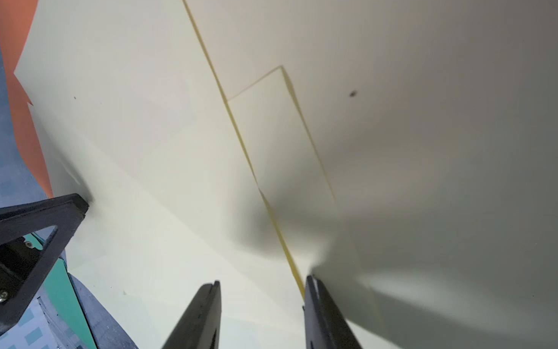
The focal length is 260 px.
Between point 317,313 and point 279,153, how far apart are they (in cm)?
5.2

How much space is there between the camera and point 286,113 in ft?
0.262

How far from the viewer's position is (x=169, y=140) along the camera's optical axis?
0.360 ft

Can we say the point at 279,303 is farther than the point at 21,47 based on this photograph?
No

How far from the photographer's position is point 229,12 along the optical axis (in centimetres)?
7.6

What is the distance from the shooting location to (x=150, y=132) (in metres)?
0.114

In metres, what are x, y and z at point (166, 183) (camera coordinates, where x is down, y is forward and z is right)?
(0.004, 0.122, -0.056)

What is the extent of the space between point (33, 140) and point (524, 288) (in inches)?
12.69

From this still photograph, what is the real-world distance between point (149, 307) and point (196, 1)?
0.201 m

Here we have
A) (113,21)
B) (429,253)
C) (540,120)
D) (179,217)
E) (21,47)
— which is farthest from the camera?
(21,47)

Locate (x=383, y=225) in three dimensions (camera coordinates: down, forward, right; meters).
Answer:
(0.014, 0.078, 0.030)

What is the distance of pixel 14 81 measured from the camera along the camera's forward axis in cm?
19.0

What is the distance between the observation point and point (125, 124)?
121mm

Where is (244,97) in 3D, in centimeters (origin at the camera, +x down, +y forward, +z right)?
(-2.5, 8.4, -1.2)

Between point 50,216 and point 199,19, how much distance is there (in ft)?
0.577

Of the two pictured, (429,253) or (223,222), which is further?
(223,222)

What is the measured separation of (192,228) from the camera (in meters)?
0.125

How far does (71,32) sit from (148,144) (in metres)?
0.070

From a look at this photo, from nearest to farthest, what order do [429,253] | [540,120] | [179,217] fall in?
[540,120] < [429,253] < [179,217]

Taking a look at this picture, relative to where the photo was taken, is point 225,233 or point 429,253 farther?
point 225,233

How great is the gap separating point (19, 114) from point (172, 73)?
0.745 ft

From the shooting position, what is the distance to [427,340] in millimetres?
85

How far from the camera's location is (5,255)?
165 millimetres
